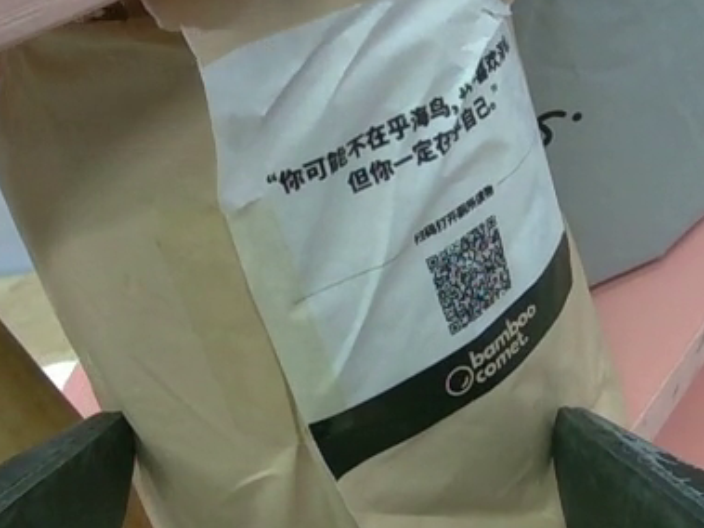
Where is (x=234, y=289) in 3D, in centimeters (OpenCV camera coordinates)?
(-1.6, 0.3, 10.9)

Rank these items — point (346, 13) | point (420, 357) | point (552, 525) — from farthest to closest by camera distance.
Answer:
point (552, 525), point (420, 357), point (346, 13)

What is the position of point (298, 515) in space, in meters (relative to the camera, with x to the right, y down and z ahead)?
(-0.008, 0.038, 0.123)

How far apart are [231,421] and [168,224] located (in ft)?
0.103

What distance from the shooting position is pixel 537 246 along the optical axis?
128mm

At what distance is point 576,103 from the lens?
174mm

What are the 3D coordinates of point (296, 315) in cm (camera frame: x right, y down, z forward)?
(-0.8, 0.7, 11.1)

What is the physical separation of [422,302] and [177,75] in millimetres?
47

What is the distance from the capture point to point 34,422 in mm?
167

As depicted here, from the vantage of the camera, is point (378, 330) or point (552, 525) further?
point (552, 525)

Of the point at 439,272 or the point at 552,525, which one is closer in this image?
the point at 439,272

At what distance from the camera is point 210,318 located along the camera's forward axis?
112mm

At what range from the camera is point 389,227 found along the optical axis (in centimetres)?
11.1

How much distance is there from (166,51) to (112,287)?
0.119 ft

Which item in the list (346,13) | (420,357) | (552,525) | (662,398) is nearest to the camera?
(346,13)

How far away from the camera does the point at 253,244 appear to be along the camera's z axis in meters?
0.106

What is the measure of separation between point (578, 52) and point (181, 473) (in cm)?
11.4

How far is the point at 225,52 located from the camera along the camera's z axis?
0.094 metres

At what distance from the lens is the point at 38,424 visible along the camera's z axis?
0.552 feet

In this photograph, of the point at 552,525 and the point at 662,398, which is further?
the point at 662,398

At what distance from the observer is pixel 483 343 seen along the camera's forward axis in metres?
0.124

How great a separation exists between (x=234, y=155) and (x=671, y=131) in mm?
134
